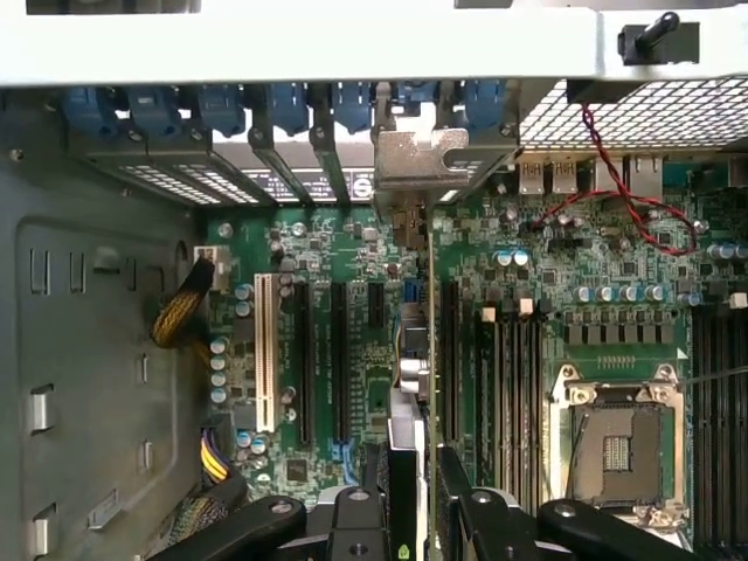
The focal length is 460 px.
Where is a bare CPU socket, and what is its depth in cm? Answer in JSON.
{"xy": [616, 438], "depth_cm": 26.0}
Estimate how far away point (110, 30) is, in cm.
10.9
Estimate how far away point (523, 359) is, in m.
0.257
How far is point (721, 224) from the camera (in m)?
0.260
